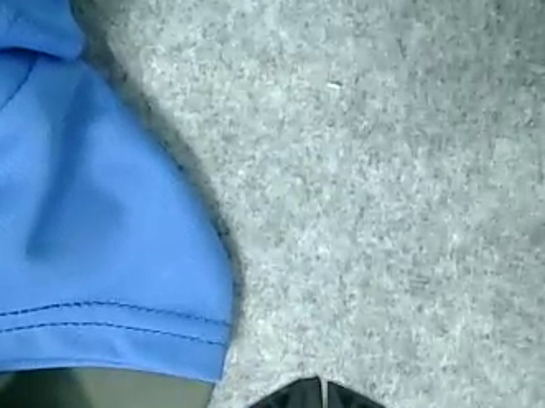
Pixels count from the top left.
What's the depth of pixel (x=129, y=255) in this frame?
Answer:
About 8.1 in.
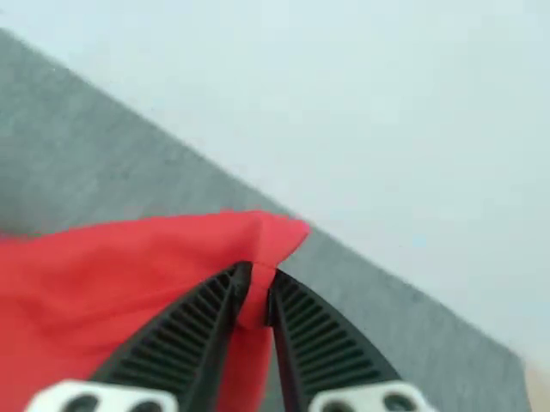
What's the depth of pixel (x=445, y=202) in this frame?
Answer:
About 14.7 in.
